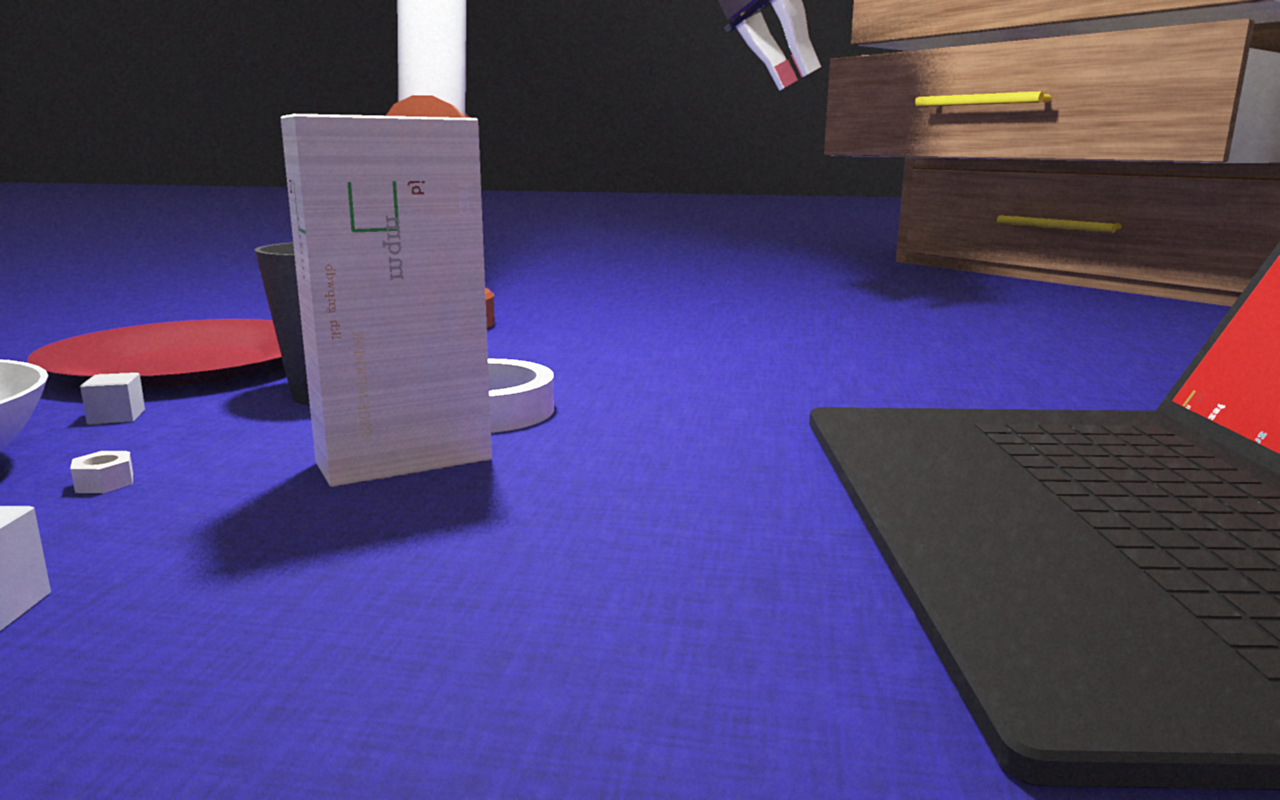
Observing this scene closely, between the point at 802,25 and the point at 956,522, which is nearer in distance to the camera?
the point at 956,522

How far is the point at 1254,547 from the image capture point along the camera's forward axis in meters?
0.367

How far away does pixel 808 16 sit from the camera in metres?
3.056

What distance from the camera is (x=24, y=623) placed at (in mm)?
326

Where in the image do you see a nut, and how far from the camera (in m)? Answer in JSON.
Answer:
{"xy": [102, 472], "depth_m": 0.444}

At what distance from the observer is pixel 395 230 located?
440 mm

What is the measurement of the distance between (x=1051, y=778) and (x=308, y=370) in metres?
0.389

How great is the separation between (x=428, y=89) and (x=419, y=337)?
15.67 inches

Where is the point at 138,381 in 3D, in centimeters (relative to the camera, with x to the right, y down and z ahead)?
(-32.9, -1.2, 57.5)

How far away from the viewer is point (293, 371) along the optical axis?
594 mm

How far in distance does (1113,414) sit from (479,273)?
15.82 inches

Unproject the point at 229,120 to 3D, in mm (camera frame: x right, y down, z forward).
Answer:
(-1639, -1116, 3496)

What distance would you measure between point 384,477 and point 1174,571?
37.1 cm

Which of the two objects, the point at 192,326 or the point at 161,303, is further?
the point at 161,303

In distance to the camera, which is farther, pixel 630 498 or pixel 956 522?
pixel 630 498

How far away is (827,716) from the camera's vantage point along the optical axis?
0.277 meters

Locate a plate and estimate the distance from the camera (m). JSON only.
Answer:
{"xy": [166, 351], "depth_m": 0.733}

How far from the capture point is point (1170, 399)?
21.88 inches

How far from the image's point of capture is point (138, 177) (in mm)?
3626
